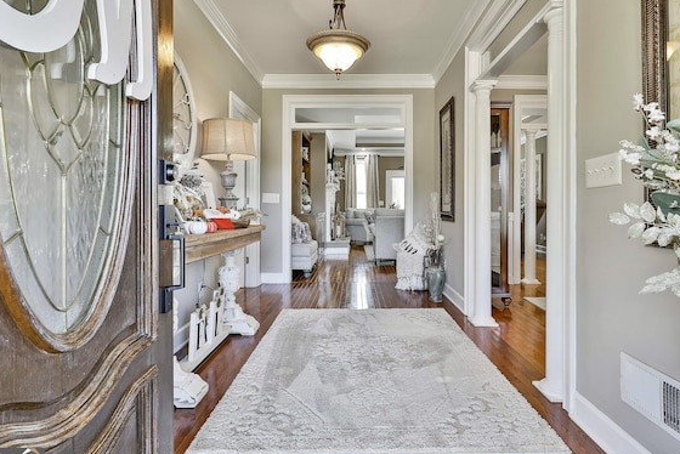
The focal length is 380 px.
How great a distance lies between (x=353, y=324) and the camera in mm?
3268

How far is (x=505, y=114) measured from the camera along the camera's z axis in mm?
4021

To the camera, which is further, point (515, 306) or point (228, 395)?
point (515, 306)

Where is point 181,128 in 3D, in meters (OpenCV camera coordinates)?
(-1.16, -0.73, 2.85)

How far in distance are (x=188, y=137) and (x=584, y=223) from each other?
2.69 m

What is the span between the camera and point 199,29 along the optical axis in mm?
3117

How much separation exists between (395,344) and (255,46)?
335 centimetres

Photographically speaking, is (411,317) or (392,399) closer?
(392,399)

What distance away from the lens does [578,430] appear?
5.75ft

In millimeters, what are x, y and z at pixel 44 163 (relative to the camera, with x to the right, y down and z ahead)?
(-426, -93, 570)

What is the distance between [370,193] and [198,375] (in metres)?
9.90

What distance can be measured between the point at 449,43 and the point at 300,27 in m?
1.54

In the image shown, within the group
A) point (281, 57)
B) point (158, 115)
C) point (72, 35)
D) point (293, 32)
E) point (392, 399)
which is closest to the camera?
point (72, 35)

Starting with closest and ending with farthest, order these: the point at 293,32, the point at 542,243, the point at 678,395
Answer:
the point at 678,395 → the point at 293,32 → the point at 542,243

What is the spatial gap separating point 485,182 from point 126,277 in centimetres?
302

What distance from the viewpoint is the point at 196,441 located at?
1699 millimetres

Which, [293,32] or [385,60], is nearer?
[293,32]

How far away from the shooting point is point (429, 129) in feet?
16.6

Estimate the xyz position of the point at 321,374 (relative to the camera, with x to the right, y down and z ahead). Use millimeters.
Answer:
(-107, 869, 2303)

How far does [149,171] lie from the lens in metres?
0.85

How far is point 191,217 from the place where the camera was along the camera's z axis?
7.79 ft

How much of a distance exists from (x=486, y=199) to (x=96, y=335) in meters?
3.12

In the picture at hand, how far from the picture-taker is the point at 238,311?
3.08 meters
